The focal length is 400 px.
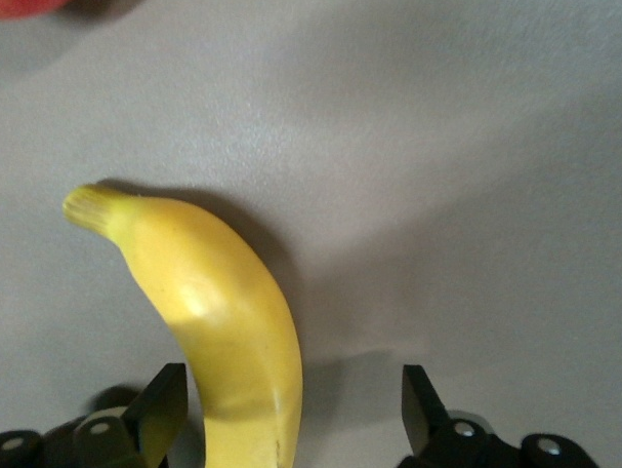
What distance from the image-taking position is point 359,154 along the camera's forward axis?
0.461 ft

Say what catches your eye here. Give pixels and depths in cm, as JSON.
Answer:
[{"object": "yellow banana", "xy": [213, 315], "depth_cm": 12.8}]

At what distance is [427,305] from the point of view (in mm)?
154

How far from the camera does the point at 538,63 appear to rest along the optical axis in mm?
124

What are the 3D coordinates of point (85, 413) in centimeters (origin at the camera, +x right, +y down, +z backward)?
(-11.1, 8.8, -19.6)

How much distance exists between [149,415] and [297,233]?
0.078m

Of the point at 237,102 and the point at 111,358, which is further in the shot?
the point at 111,358

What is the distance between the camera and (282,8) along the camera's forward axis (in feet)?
0.426

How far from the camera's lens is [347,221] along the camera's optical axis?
0.486 feet

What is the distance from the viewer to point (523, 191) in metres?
0.136

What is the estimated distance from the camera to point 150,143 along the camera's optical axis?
15.0 cm

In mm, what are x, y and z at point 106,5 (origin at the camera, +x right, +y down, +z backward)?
(-70, -78, -137)

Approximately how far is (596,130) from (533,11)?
43 mm

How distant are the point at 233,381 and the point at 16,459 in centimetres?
5.8

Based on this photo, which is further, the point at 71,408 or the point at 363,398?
the point at 71,408

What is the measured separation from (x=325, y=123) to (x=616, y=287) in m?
0.122

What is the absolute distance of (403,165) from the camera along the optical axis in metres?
0.140

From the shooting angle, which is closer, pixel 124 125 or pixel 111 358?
pixel 124 125
